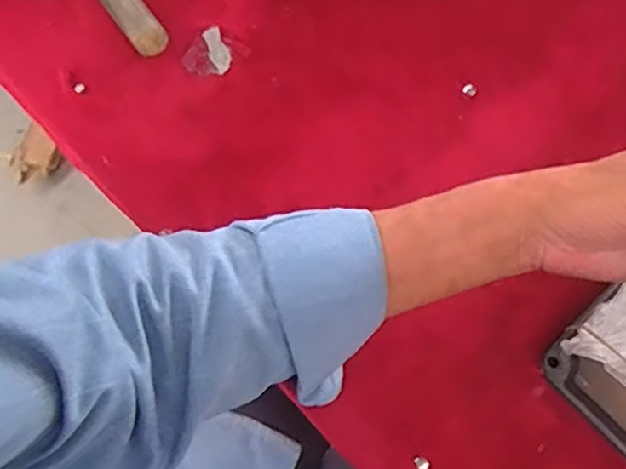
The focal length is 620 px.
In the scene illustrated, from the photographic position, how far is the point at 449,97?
0.484m

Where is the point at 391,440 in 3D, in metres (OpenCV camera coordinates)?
(0.053, 0.134, 0.401)

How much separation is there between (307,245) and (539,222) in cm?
12.3

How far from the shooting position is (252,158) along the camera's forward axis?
19.32 inches

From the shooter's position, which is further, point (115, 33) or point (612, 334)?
point (115, 33)

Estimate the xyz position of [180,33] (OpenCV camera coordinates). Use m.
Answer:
(-0.109, -0.172, 0.538)

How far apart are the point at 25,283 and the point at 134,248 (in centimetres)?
5.8

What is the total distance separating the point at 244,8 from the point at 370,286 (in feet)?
1.052

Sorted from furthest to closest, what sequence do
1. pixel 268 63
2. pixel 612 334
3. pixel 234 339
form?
pixel 268 63, pixel 612 334, pixel 234 339

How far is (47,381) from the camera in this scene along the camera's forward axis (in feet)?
0.939

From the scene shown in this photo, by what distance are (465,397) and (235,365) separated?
0.539 feet

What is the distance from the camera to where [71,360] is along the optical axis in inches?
11.54

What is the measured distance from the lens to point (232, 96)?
1.698 ft

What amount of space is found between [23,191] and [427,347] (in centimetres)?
126.8

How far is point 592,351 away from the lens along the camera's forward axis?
1.184 feet

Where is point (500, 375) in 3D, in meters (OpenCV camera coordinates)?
(0.127, 0.095, 0.403)

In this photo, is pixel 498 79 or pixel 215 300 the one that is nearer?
pixel 215 300

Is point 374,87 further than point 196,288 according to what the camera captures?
Yes

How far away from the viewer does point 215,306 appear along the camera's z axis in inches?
13.00

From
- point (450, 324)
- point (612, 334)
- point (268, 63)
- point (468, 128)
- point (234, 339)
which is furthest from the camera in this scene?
point (268, 63)

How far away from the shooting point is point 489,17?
0.499 meters

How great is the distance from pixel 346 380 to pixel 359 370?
0.011 meters

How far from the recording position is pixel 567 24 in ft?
1.581
